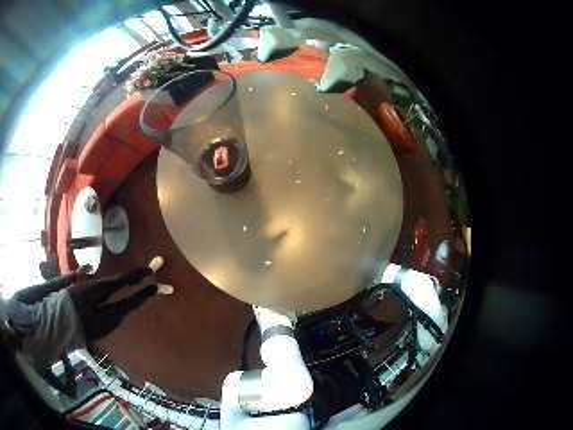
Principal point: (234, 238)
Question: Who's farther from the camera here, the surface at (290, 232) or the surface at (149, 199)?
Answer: surface at (149, 199)

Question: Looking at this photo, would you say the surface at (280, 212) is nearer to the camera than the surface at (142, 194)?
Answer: yes

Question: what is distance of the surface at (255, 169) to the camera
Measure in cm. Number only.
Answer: 33.0

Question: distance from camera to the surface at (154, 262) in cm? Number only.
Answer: 116.4

